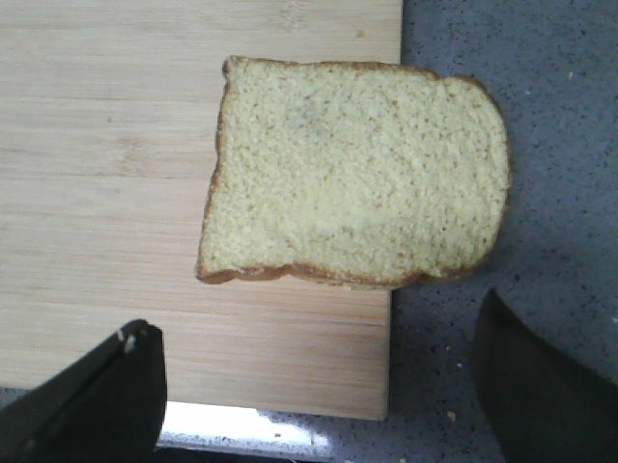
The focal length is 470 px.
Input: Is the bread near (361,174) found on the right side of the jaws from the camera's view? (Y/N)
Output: Y.
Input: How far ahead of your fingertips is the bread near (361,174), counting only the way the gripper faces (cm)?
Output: 12.0
